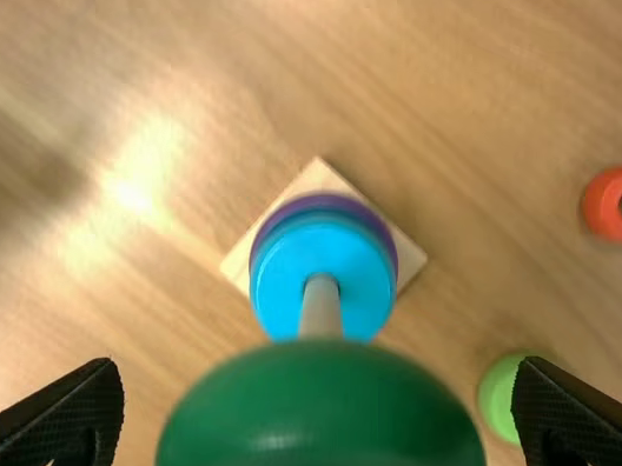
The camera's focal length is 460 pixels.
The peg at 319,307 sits 16 cm from the camera.
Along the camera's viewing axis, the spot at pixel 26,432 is 7 cm out.
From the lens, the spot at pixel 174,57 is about 26 cm away.
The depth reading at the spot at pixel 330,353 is 7 cm.
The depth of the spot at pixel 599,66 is 26 cm.
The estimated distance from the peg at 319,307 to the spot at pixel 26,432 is 10 cm.
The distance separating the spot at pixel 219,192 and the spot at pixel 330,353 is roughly 21 cm.
